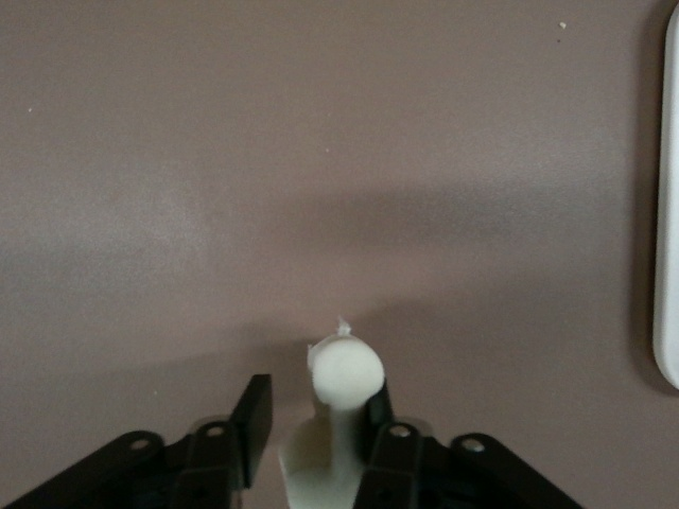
Range to the spot at (357,450)? (in centimeters) Answer in JSON.
Answer:
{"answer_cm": 13.7}
How much more remote from the camera is the spot at (188,167) than the spot at (346,374)? (in centimeters) Answer in JSON.
Answer:
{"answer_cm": 6.3}
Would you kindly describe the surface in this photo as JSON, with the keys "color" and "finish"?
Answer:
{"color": "brownish grey", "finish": "smooth, slightly shiny"}
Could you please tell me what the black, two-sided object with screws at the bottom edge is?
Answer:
Gripper jaws
What's the depth to the spot at (417,400)? (in centimeters) Answer in JSON.
Answer:
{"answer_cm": 21.5}
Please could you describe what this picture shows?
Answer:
A black gripper reaches in from the bottom around a white object with a rounded tip, above a plain brownish-grey surface with the edge of another white object at the right.
